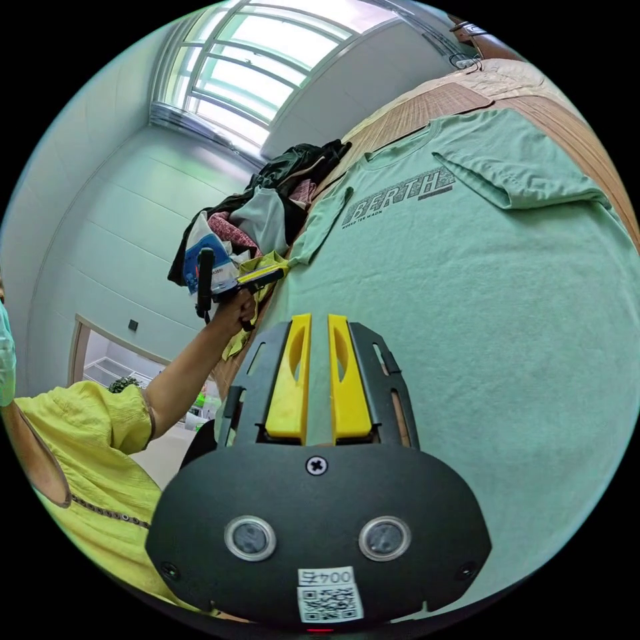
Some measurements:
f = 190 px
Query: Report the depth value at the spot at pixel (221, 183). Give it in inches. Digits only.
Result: 71.8
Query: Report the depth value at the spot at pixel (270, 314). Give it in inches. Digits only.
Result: 17.1
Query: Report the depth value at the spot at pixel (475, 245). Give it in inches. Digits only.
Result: 5.0
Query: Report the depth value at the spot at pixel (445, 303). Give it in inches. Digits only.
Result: 5.4
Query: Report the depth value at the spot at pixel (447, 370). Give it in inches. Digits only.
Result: 4.6
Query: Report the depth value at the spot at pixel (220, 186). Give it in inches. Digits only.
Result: 71.8
